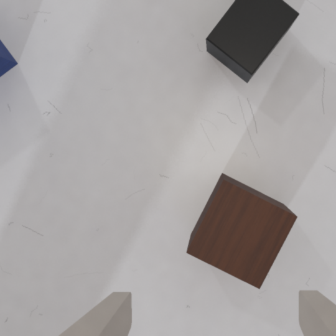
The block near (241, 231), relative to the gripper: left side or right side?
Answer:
right
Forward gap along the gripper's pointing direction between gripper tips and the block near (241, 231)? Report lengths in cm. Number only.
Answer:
12
